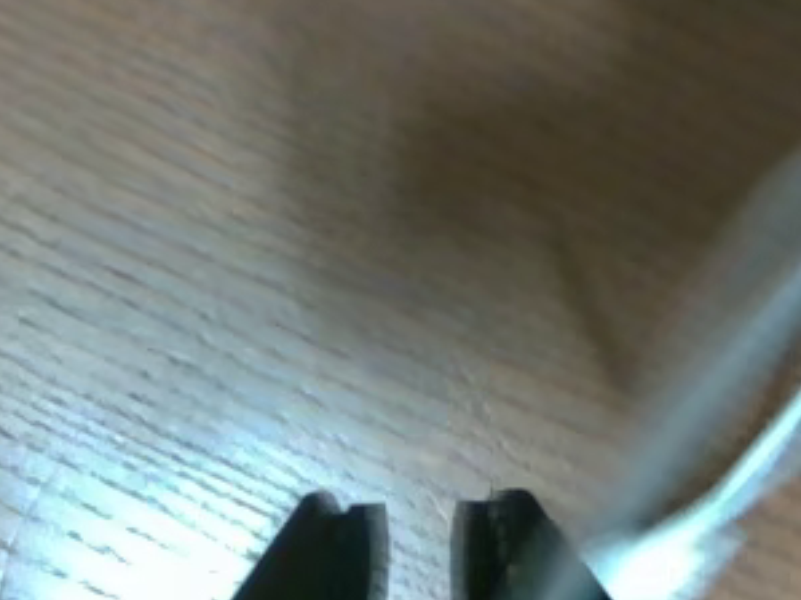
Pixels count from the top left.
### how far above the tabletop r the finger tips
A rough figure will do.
52 mm.

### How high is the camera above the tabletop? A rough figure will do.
144 mm.

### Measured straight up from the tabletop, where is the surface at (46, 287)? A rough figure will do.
0 mm.

